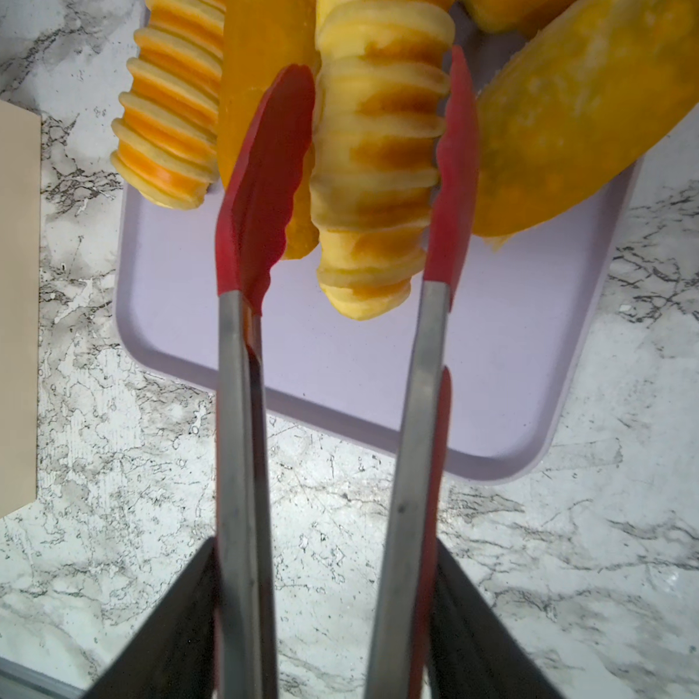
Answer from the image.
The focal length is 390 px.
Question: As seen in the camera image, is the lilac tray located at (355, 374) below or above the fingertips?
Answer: Above.

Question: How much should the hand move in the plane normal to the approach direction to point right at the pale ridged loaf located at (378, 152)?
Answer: Right by 0.7 inches, up by 3.2 inches.

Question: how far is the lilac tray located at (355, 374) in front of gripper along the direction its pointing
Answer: 5.3 inches.

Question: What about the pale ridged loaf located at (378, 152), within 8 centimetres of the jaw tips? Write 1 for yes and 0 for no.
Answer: 0

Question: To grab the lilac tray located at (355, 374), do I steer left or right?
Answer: Right.

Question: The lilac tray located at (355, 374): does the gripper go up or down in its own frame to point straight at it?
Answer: Down.

